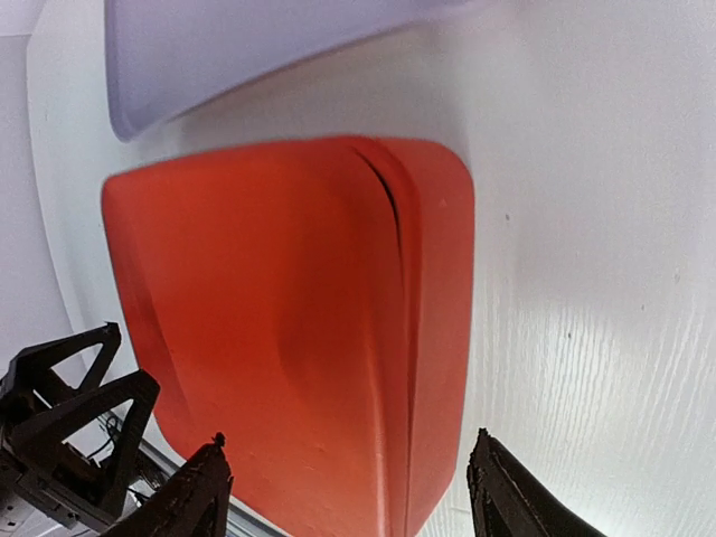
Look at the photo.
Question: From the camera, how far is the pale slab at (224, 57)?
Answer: 0.179 m

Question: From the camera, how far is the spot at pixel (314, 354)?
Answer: 0.108 m

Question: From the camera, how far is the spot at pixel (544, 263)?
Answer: 0.126 m

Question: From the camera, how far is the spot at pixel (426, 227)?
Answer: 0.101 m

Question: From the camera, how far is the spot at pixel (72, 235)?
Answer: 0.433 m

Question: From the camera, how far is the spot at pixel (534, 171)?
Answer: 0.119 m

